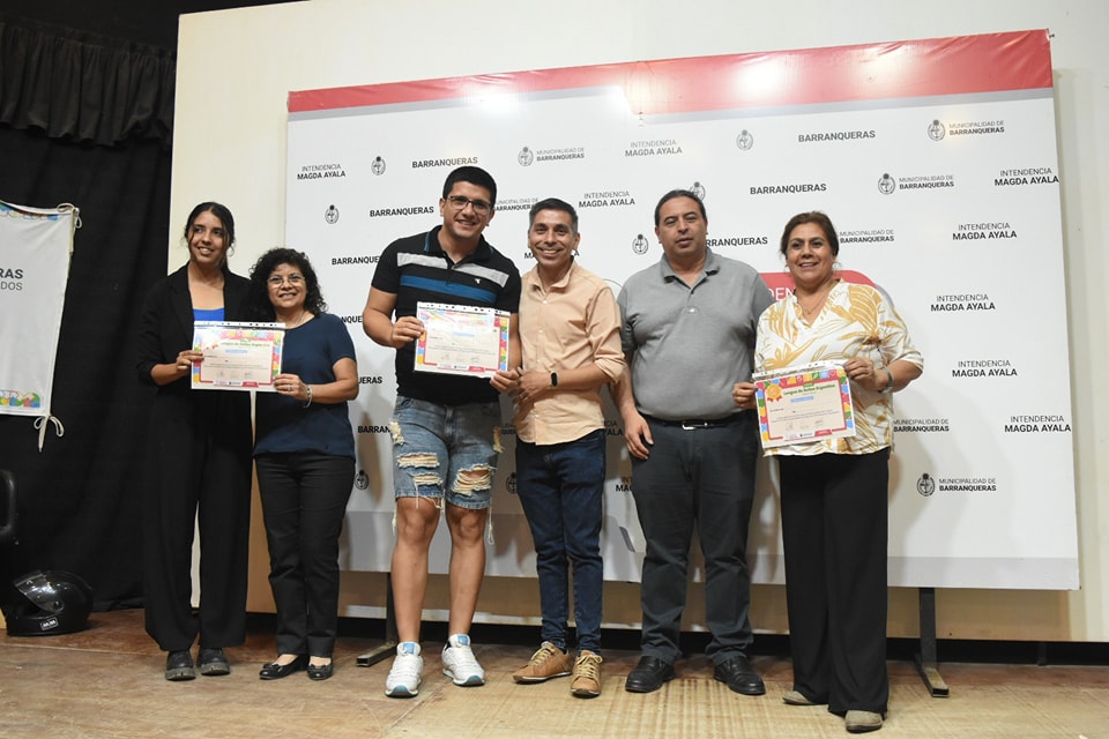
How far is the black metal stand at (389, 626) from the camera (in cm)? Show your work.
Edges: (390, 575), (357, 666)
True size: about 40.0 cm
Size in pixels = sqrt((390 - 357)^2 + (666 - 575)^2) = 97 px
Focal length: about 800 px
Distance from the camera = focal length * true size / size in pixels = 800 * 40.0 / 97 = 329.9 cm
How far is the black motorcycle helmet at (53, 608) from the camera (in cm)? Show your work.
Edges: (4, 605), (92, 604)
True size: about 39.4 cm
Size in pixels = sqrt((92 - 4)^2 + (605 - 604)^2) = 88 px
Distance from the camera = focal length * true size / size in pixels = 800 * 39.4 / 88 = 358.2 cm
